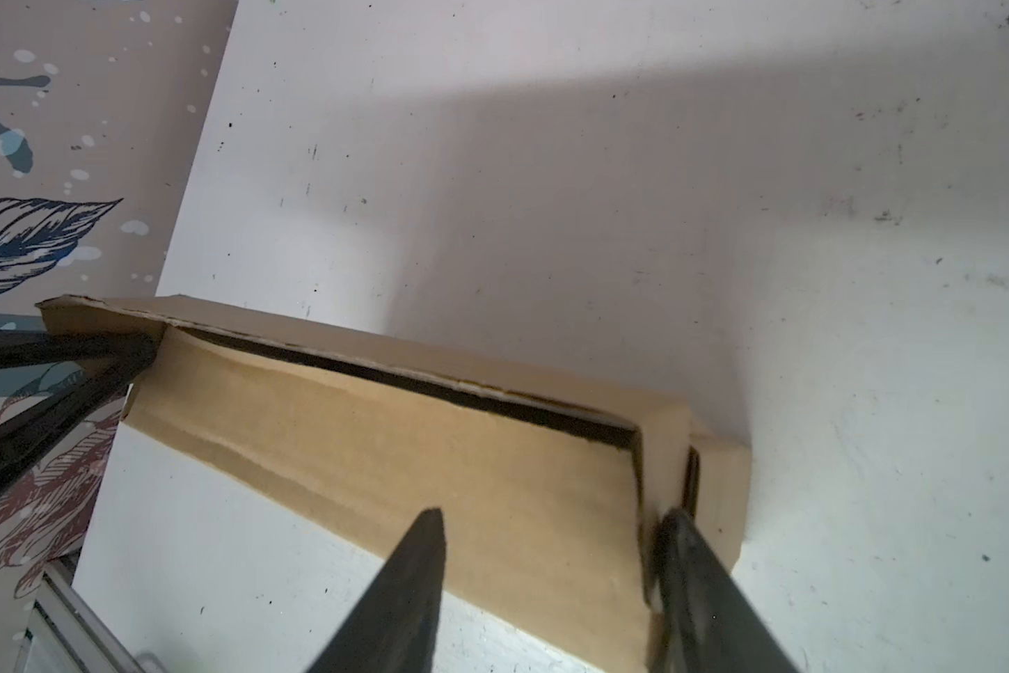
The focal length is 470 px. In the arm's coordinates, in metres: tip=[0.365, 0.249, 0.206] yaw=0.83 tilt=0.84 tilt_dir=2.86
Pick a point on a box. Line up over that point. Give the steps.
Box: pixel (365, 426)
Where the gripper would land: (704, 454)
Offset right in the picture ≈ -0.084 m
Offset up in the picture ≈ 0.016 m
Picture right, in the arm's axes = (cos(yaw), sin(yaw)) = (cos(0.83), sin(0.83)) = (0.675, 0.738)
Picture up, in the arm's axes = (-sin(yaw), cos(yaw)) = (-0.738, 0.675)
Move = offset right * picture right + offset up * picture up = -0.084 * (0.675, 0.738) + 0.016 * (-0.738, 0.675) = (-0.069, -0.051) m
New position = tip + move = (0.365, 0.249) + (-0.069, -0.051) = (0.296, 0.198) m
Length of the move = sqrt((-0.069)^2 + (-0.051)^2) = 0.086 m
Lined up before moving (within 0.02 m)? 0.086 >= 0.02, so no
